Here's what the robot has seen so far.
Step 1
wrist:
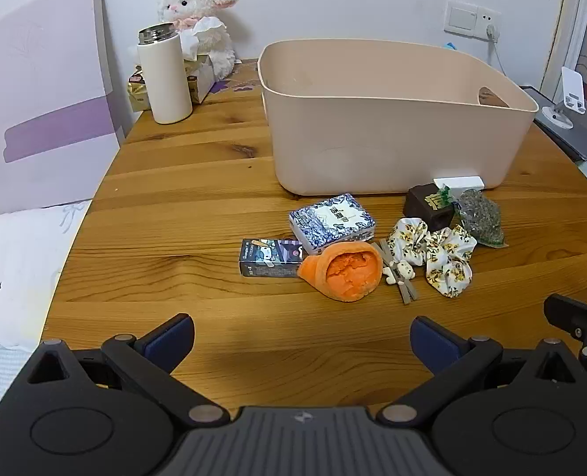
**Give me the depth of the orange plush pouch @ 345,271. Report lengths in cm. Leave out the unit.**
25

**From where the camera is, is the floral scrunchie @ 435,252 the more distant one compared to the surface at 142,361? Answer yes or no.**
Yes

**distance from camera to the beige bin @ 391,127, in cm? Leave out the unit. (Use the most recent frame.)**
26

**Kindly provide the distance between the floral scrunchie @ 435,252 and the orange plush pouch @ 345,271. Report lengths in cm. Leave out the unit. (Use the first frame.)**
8

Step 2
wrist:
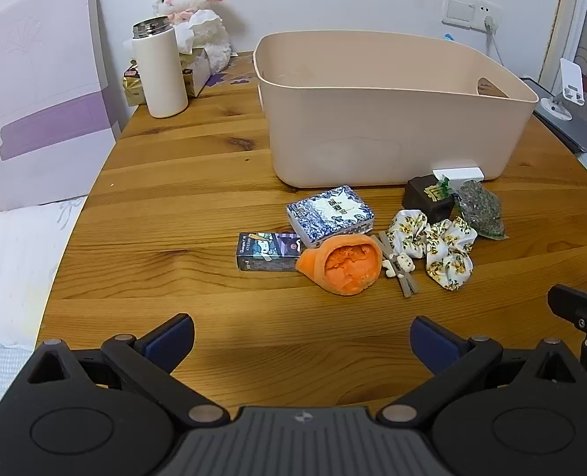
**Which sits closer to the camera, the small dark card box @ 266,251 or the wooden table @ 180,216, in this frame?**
small dark card box

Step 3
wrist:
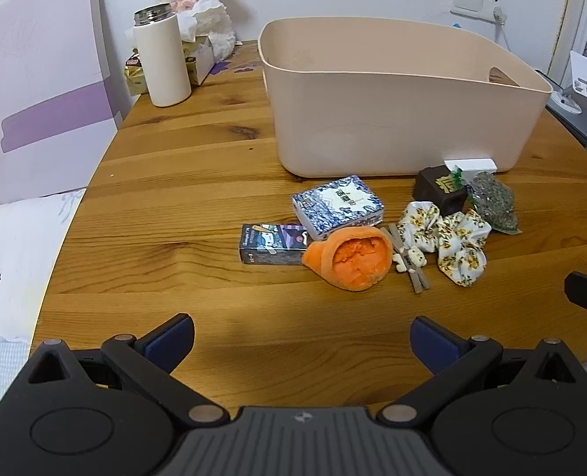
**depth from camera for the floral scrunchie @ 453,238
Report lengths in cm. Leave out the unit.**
23

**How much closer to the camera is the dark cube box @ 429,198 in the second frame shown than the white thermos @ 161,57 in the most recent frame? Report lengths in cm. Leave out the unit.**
10

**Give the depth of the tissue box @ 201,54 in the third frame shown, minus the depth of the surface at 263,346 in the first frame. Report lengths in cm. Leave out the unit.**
23

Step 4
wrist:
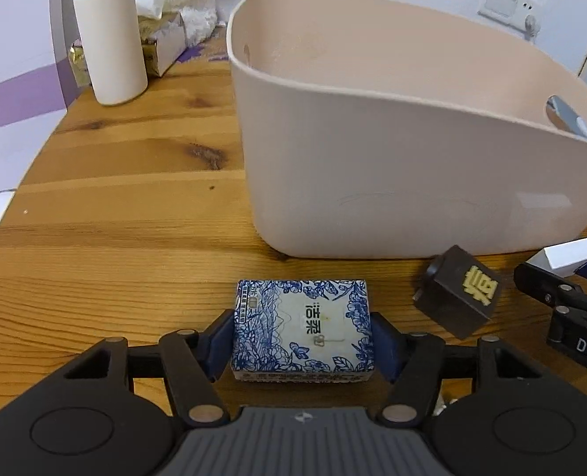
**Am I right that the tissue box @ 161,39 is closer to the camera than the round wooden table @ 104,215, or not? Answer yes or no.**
No

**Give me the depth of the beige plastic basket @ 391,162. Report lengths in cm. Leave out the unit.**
12

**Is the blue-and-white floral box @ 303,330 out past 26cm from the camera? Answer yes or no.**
No

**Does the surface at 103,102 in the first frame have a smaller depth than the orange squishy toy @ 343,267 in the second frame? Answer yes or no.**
No

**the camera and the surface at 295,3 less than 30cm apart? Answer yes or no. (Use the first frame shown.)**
No

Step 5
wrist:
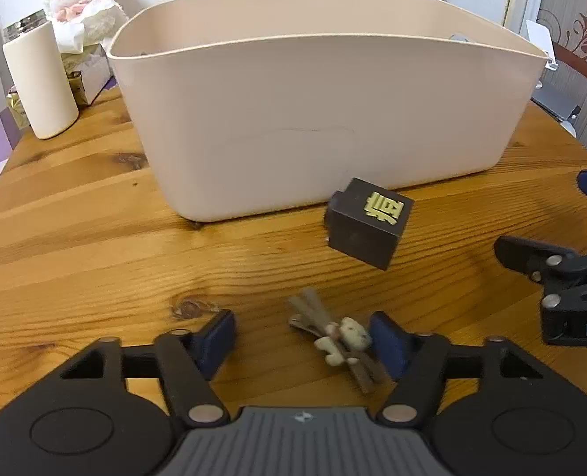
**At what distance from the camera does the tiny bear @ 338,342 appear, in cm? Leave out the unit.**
15

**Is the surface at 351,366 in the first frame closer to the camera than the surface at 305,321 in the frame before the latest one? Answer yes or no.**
No

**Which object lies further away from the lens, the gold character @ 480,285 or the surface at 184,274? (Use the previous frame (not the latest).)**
surface at 184,274

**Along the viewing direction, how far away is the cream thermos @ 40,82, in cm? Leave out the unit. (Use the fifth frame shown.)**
25

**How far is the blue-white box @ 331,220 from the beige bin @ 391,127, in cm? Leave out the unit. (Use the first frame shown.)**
9

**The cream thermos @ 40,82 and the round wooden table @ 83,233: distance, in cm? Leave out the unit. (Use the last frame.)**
21

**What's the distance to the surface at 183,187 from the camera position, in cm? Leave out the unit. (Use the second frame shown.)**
34

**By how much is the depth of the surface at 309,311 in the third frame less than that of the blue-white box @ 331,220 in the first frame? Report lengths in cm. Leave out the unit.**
5

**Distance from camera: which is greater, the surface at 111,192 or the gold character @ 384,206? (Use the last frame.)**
surface at 111,192

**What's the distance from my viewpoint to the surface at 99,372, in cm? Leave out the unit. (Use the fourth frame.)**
8

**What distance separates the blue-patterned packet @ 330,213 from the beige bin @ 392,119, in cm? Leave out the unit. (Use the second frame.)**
10

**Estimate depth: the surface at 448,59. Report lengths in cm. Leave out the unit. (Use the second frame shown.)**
38

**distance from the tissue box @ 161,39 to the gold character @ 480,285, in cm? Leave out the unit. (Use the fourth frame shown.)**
40

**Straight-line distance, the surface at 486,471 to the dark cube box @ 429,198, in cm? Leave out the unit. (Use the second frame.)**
26

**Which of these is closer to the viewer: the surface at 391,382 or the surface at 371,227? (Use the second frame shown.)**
surface at 391,382

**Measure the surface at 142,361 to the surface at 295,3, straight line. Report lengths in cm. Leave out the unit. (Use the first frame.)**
72

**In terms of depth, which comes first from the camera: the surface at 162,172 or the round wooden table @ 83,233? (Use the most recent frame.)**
surface at 162,172

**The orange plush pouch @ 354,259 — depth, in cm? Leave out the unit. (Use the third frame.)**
24

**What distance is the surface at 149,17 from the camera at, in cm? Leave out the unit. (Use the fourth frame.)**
31

